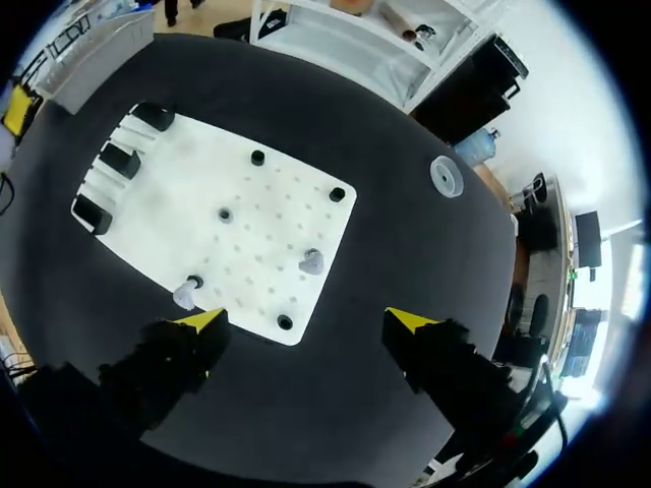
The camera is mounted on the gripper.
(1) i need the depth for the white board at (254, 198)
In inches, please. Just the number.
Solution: 7.2
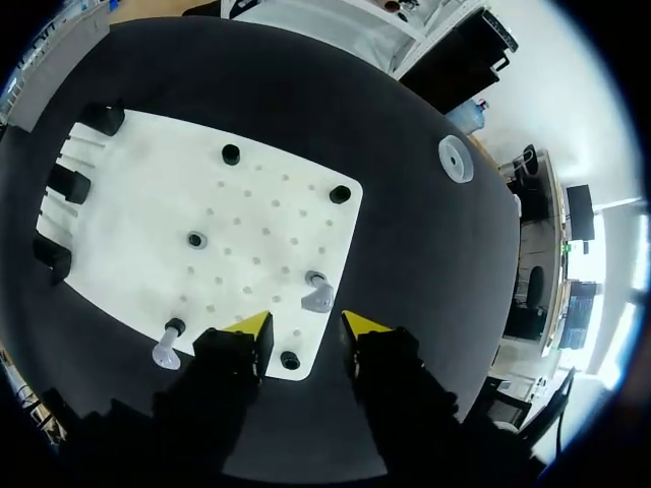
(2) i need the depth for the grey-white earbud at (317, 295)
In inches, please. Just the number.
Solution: 4.5
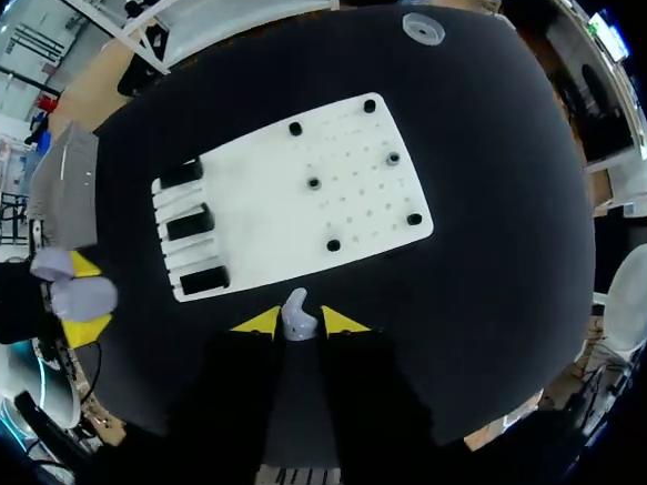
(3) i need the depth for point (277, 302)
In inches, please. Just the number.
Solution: 9.2
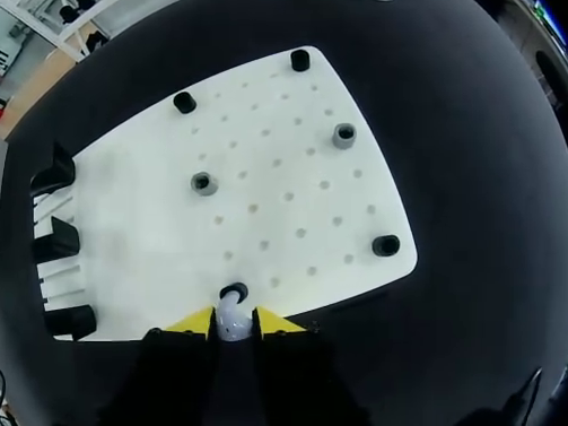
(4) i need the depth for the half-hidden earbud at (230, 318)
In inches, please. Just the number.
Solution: 3.7
